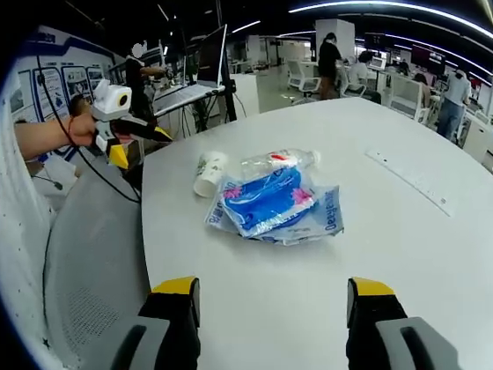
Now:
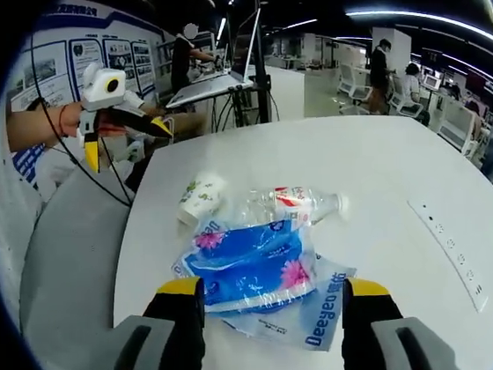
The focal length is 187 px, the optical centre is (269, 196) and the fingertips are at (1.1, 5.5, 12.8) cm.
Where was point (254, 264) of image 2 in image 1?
[273, 193]
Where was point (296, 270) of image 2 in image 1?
[300, 193]
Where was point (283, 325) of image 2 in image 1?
[305, 226]
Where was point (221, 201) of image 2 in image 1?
[226, 172]
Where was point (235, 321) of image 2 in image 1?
[271, 234]
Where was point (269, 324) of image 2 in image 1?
[296, 229]
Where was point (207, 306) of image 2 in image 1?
[246, 231]
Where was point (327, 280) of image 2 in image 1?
[323, 196]
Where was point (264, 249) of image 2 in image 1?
[277, 181]
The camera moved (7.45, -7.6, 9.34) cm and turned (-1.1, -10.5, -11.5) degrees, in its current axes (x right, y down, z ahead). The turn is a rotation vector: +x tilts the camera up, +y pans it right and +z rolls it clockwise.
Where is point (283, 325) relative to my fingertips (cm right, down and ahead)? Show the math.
In image 1: (305, 226)
Lens distortion: too large to triangulate
Estimated depth ~ 15.3 cm
Right of the camera ~ 1.4 cm
Down from the camera ~ 12.9 cm
From the fingertips = (right, down, depth) - fingertips = (1.4, 12.9, 15.3) - (1.1, 5.5, 12.8) = (0.3, 7.4, 2.5) cm
Is that point where the fingertips would close? no
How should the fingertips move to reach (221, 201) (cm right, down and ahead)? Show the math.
In image 1: (226, 172)
Lens distortion: small
Without the rotation = (226, 172) rotated by (1.1, 10.5, 11.5) degrees = (267, 164)
Parallax in x = 267 - 221 = 46 px
Pixels from centre = 267 - 269 = -2 px
Depth = (focal length * move right - pixels from centre * move ahead) / parallax = (187 * 7.45 - (-2) * 9.34) / 46 = (1393.15 - (-18.68)) / 46 = 1411.83 / 46 = 30.7 cm
Right of the camera = (x - centre x) * depth / focal length = (221 - 269) * 30.7 / 187 = -7.9 cm
Down from the camera = (y - centre y) * depth / focal length = (201 - 196) * 30.7 / 187 = 0.8 cm
From the fingertips = (right, down, depth) - fingertips = (-7.9, 0.8, 30.7) - (1.1, 5.5, 12.8) = (-9.0, -4.7, 17.9) cm
Is that point where the fingertips would close? no
